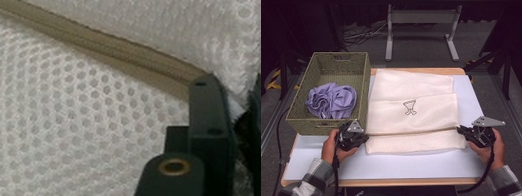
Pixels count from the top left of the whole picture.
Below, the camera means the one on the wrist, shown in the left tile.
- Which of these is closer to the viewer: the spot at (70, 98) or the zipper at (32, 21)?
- The spot at (70, 98) is nearer the lens.
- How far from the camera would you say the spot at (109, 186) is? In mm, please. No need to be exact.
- I'd say 120 mm.
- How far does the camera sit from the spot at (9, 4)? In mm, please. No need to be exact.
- That's 174 mm.
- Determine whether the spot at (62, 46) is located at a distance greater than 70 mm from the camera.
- Yep.
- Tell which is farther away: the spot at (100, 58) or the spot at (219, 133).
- The farther one is the spot at (100, 58).
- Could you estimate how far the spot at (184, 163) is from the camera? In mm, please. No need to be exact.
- Roughly 70 mm from the viewpoint.
